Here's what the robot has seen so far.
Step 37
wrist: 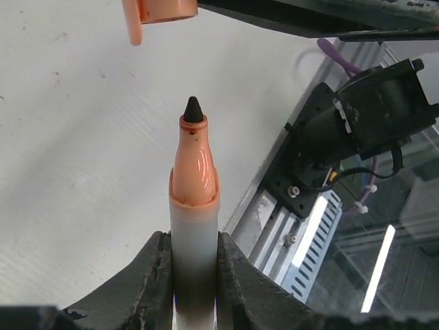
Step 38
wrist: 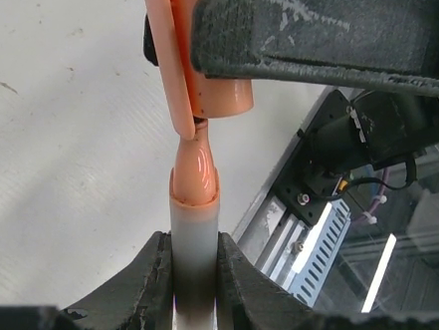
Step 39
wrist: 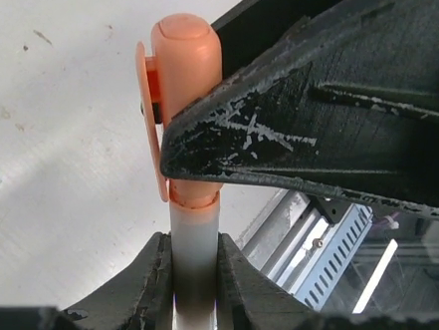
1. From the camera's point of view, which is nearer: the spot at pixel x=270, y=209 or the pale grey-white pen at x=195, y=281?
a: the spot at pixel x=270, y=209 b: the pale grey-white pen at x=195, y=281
b
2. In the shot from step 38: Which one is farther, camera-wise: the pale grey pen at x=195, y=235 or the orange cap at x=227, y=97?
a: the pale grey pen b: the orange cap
a
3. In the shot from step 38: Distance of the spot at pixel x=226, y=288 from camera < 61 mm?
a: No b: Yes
a
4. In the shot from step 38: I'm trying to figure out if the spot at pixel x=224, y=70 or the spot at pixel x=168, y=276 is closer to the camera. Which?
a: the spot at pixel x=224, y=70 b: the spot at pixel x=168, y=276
a
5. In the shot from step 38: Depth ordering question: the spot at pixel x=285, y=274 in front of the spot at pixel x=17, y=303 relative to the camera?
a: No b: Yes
a
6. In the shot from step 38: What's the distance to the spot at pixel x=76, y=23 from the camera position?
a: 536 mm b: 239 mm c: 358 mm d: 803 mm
c
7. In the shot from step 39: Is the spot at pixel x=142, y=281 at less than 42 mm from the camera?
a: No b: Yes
a
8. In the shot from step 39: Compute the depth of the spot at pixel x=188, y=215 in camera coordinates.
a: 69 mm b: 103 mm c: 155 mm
b
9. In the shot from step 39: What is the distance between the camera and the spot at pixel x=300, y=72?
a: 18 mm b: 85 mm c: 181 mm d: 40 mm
b
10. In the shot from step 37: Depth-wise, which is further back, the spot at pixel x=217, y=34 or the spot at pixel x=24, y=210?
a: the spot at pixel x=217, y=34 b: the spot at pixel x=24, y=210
a
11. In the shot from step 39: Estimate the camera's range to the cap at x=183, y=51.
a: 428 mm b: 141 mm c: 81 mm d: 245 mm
c
